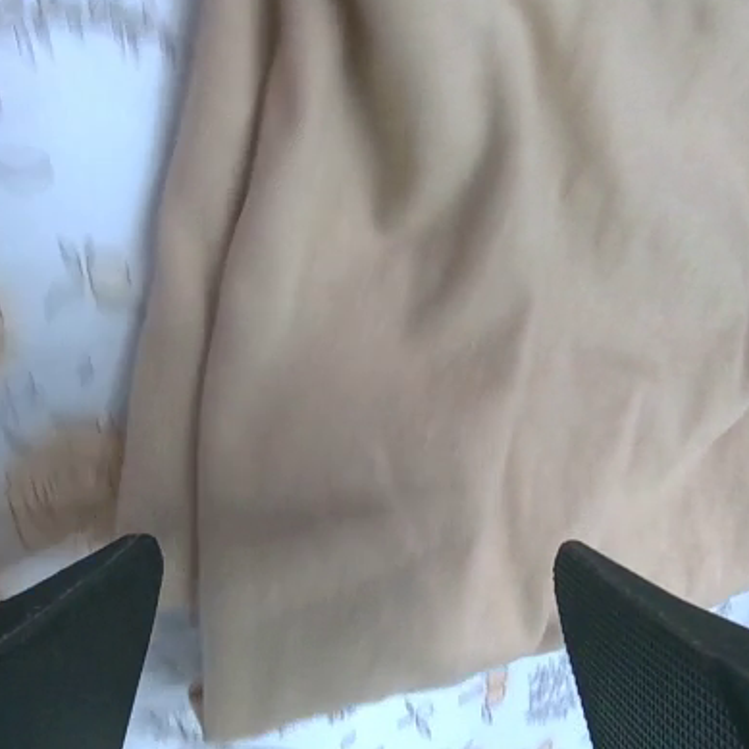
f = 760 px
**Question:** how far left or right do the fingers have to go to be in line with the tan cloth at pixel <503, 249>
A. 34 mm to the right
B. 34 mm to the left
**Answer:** A. 34 mm to the right

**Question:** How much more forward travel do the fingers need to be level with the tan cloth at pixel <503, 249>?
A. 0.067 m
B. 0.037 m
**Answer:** A. 0.067 m

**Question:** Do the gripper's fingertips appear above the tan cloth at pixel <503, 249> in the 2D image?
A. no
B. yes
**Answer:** A. no

